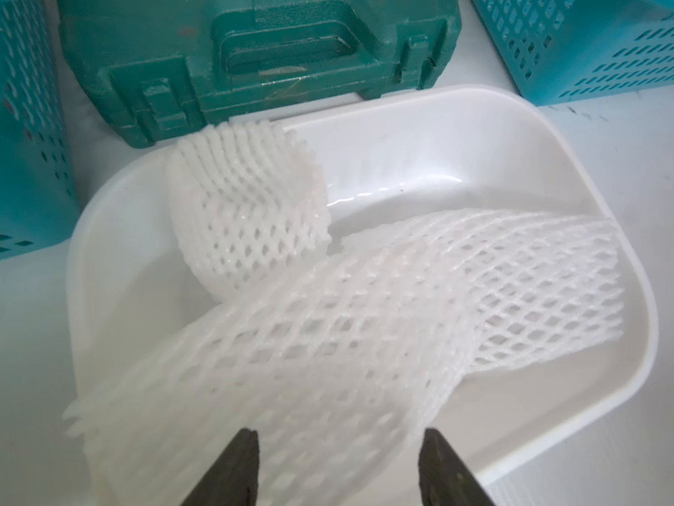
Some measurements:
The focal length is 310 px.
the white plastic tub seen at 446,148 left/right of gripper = right
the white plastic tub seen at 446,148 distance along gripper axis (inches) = 6
